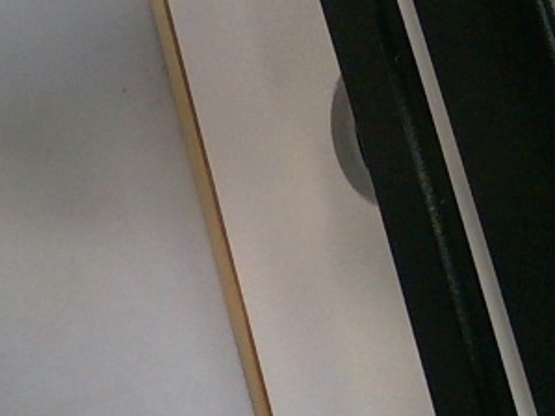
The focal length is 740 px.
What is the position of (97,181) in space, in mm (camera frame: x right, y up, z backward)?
(-67, 10, -270)

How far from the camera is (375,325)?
200 mm

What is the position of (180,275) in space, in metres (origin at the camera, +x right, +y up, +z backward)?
(-0.037, -0.026, -0.276)

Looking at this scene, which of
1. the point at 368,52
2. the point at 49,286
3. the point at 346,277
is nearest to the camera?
the point at 368,52

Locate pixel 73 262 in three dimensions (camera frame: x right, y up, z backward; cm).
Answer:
(-7.3, -2.0, -25.8)

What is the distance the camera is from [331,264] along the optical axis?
8.47 inches

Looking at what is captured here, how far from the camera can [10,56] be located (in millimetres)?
267

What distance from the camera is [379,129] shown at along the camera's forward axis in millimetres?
130

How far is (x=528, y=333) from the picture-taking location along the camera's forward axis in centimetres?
12.5

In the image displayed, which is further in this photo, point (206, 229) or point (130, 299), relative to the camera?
point (206, 229)

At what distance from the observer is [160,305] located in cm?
27.0

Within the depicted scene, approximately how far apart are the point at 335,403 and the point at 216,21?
131 millimetres

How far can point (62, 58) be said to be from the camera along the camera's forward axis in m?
0.276

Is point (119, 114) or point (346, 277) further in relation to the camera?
point (119, 114)

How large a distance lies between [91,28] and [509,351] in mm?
217

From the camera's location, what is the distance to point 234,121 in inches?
9.97

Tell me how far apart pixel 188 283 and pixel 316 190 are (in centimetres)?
8.3

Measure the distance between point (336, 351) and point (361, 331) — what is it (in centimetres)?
1.6

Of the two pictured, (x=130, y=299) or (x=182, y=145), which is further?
(x=182, y=145)

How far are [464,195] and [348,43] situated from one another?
0.111 feet

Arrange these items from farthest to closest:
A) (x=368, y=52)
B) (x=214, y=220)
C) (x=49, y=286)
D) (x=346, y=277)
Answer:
(x=214, y=220) → (x=49, y=286) → (x=346, y=277) → (x=368, y=52)

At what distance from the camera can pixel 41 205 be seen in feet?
0.847
